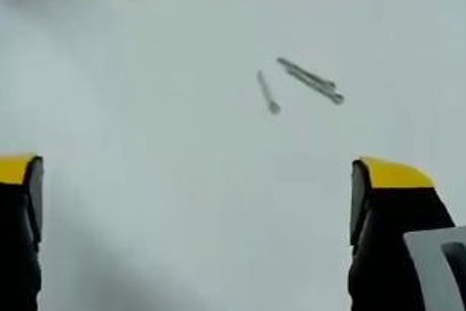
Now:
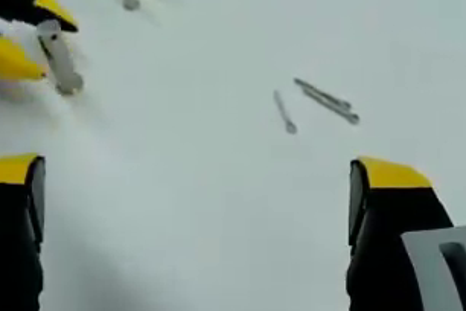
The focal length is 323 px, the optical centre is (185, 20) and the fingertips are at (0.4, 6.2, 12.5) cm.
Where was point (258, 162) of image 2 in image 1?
[241, 144]
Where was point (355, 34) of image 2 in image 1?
[340, 12]
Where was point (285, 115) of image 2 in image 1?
[268, 95]
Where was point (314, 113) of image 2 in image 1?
[298, 92]
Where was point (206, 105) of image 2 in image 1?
[189, 86]
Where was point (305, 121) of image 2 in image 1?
[288, 101]
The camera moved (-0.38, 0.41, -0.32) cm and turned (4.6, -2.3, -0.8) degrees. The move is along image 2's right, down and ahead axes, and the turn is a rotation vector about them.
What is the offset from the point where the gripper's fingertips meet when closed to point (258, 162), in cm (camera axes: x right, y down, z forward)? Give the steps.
Match in image 1: (241, 144)
Lens distortion: too large to triangulate
Depth by eye ≈ 19.5 cm
Right of the camera ≈ 4.8 cm
Down from the camera ≈ 9.4 cm
From the fingertips = (right, down, depth) - fingertips = (4.8, 9.4, 19.5) - (0.4, 6.2, 12.5) = (4.4, 3.2, 7.0) cm
Between the fingers? no
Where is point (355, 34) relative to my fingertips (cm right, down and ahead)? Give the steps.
Match in image 1: (340, 12)
Lens distortion: too large to triangulate
Depth by eye ≈ 29.1 cm
Right of the camera ≈ 17.1 cm
Down from the camera ≈ 1.4 cm
From the fingertips = (right, down, depth) - fingertips = (17.1, 1.4, 29.1) - (0.4, 6.2, 12.5) = (16.7, -4.8, 16.6) cm
Between the fingers? no
